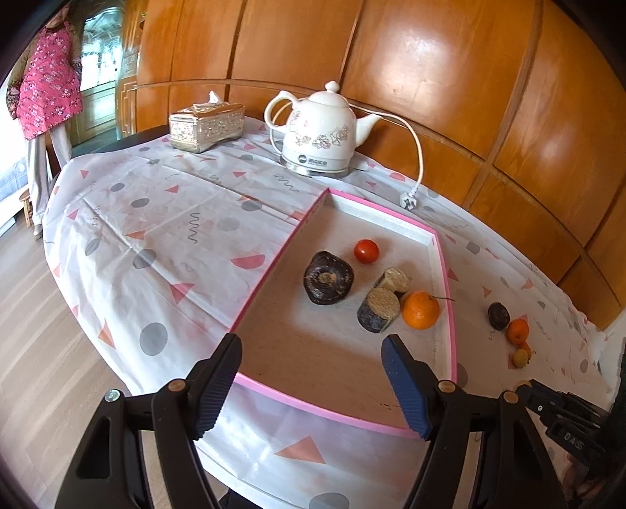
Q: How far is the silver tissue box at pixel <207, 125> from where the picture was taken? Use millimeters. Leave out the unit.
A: 427
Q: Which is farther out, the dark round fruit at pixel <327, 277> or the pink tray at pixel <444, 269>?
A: pink tray
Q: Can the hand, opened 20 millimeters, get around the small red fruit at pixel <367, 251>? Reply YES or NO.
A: NO
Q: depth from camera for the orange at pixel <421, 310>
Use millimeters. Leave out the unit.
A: 212
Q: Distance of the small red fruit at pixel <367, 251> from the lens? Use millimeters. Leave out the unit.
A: 270
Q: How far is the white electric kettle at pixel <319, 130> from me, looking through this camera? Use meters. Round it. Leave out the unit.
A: 0.38
